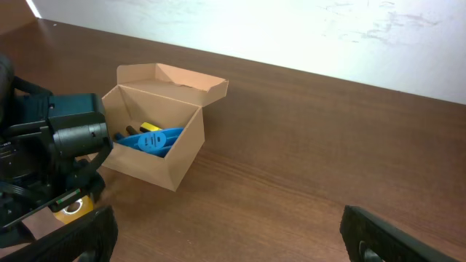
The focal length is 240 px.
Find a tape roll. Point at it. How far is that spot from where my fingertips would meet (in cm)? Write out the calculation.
Where the fingertips would meet: at (230, 216), depth ≈ 9.5 cm
Tape roll: at (81, 207), depth ≈ 38.3 cm
Forward = object depth - fingertip depth = 38.3 - 9.5 = 28.8 cm
Right of the fingertips ≈ -24.3 cm
Down from the fingertips ≈ 9.1 cm
Distance = √(forward² + right² + down²) = √(28.8² + (-24.3)² + 9.1²) = 38.8 cm
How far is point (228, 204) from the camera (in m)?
0.420
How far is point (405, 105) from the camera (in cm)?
61.7
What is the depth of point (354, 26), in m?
0.588
